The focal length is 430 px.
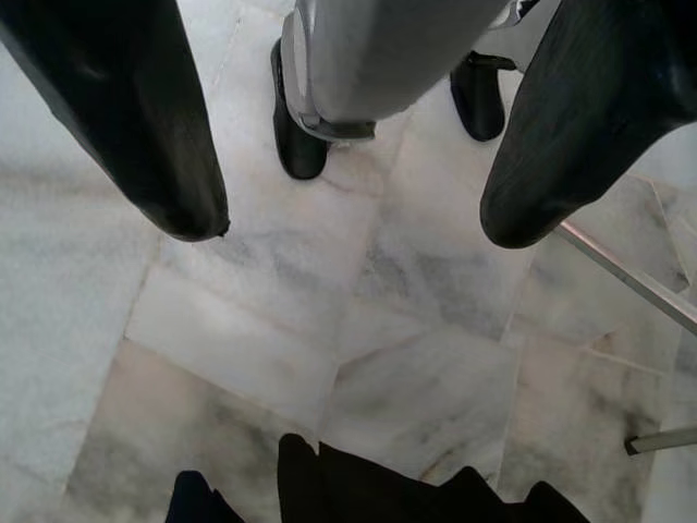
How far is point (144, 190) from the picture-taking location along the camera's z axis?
73mm

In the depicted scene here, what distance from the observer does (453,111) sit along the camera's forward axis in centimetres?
66.1

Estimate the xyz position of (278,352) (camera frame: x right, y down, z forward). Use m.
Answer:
(-0.102, 0.122, 0.641)

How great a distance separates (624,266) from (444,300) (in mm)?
257

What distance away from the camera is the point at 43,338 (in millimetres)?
587

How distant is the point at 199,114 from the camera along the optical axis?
79mm

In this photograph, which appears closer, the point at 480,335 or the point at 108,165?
the point at 108,165

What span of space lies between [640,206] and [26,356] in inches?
38.38

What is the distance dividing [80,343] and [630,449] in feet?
3.035

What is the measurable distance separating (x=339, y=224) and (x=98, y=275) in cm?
34.0

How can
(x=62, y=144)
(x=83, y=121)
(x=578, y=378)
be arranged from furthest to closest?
(x=578, y=378) > (x=62, y=144) > (x=83, y=121)

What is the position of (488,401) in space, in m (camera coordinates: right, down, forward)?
(0.231, 0.216, 0.711)

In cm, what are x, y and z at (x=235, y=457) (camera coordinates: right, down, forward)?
(-16.5, 27.7, 64.1)

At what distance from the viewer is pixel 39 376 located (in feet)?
1.936

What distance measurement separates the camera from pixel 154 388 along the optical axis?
0.614 metres

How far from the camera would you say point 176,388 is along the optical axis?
0.620 meters

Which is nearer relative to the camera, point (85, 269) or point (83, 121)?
point (83, 121)

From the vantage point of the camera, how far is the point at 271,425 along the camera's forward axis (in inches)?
25.48

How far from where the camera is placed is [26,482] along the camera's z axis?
599 mm

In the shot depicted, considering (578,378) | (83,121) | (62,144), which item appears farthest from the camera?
(578,378)

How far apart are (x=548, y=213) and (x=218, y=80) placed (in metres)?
0.611

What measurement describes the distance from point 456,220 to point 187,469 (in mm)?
545

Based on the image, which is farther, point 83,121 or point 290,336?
point 290,336
